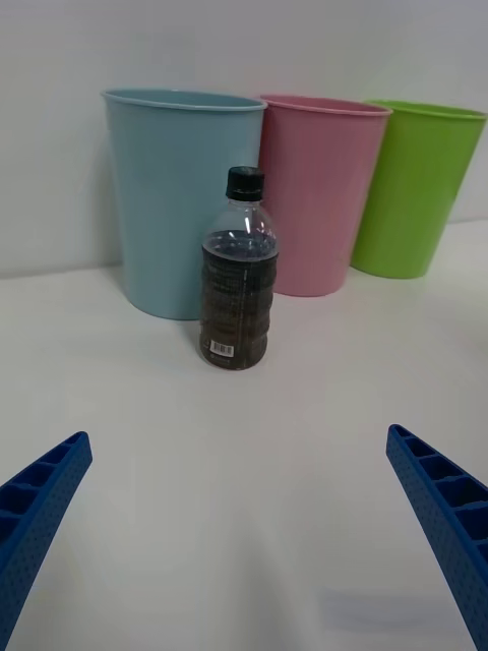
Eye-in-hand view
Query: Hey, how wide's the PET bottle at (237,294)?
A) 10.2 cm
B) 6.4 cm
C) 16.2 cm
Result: B
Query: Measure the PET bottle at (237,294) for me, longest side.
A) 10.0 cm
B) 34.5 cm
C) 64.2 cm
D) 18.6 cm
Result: D
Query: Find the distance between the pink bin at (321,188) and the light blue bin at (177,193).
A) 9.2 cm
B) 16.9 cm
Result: B
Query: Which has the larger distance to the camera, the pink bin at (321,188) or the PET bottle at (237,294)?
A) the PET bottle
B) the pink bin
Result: B
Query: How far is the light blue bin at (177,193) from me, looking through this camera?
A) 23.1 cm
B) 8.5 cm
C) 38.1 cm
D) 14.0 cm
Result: C
